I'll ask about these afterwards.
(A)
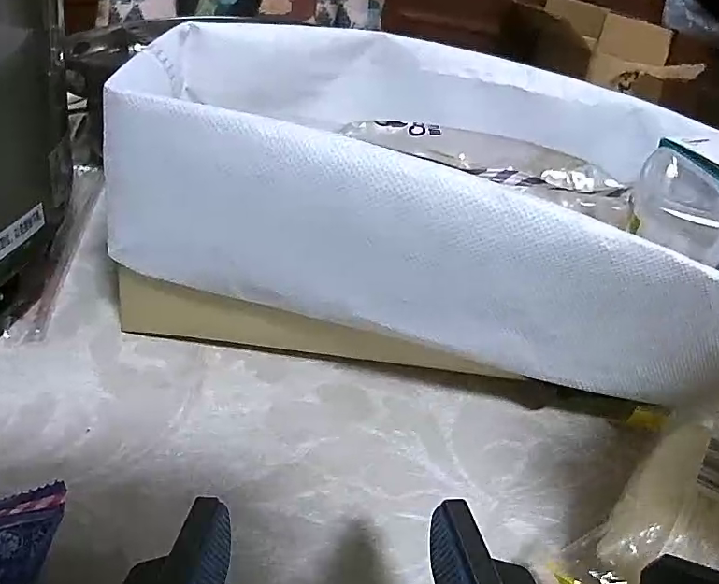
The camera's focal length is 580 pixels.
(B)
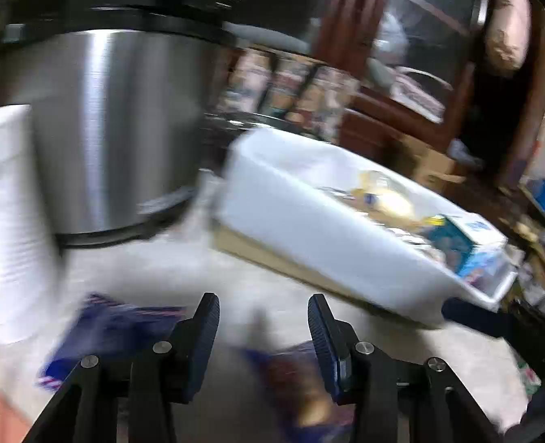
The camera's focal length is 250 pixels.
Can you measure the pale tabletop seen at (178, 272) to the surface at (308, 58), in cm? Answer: 46
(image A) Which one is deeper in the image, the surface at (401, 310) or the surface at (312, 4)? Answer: surface at (312, 4)
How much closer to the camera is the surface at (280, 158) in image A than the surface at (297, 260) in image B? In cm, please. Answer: 4
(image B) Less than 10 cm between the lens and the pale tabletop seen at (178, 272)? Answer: No.
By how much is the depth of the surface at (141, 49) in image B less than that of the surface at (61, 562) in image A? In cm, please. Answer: 2
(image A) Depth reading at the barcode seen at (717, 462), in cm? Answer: 15
